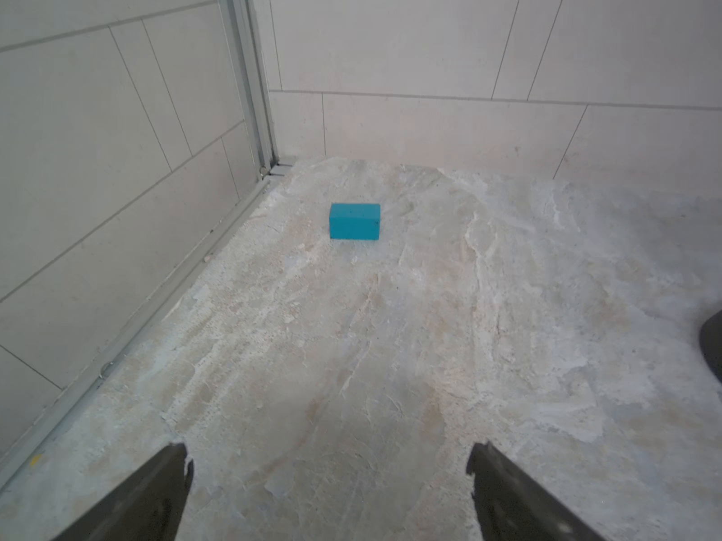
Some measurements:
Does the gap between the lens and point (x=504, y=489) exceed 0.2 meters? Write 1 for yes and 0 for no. 0
